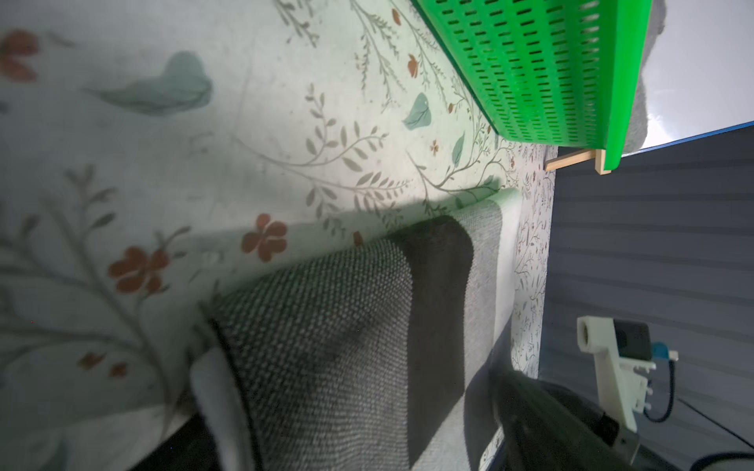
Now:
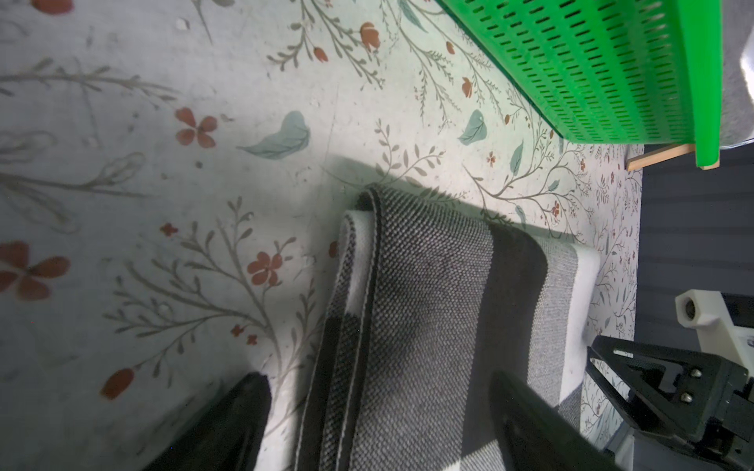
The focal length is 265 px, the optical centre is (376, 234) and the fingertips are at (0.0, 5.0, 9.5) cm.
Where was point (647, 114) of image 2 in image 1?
[571, 117]
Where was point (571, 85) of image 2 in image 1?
[511, 80]
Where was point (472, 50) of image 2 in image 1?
[419, 25]
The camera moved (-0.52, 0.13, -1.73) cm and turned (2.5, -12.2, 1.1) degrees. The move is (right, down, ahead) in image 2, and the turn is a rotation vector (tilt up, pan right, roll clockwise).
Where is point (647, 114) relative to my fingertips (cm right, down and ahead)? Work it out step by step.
Same point in image 1: (571, 117)
Lens distortion: small
Corrected for the turn = (571, 117) rotated by (-2.5, 12.2, -1.1) degrees = (667, 103)
Shift in x = 667 - 647 = 20 px
Pixels from centre = 667 - 376 = 291 px
Depth = (focal length * move right - pixels from centre * move ahead) / shift = (265 * (-0.52) - 291 * (-1.73)) / 20 = (-137.8 - (-503.43)) / 20 = 365.63 / 20 = 18.3 cm
Right of the camera ≈ 18.8 cm
Down from the camera ≈ -7.8 cm
From the fingertips = (right, down, depth) - fingertips = (18.8, -7.8, 18.3) - (0.0, 5.0, 9.5) = (18.8, -12.8, 8.8) cm
Between the fingers? no
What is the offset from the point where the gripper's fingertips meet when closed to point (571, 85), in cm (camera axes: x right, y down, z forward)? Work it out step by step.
Same point in image 1: (511, 80)
Lens distortion: small
Corrected for the turn = (511, 80) rotated by (-2.5, 12.2, -1.1) degrees = (583, 71)
Shift in y = 71 - 85 = -14 px
Pixels from centre = 71 - 234 = -163 px
Depth = (focal length * move down - pixels from centre * move ahead) / shift = (265 * 0.13 - (-163) * (-1.73)) / (-14) = (34.45 - 281.99) / (-14) = -247.54 / (-14) = 17.7 cm
Right of the camera ≈ 13.1 cm
Down from the camera ≈ -9.4 cm
From the fingertips = (right, down, depth) - fingertips = (13.1, -9.4, 17.7) - (0.0, 5.0, 9.5) = (13.1, -14.4, 8.2) cm
Between the fingers? no
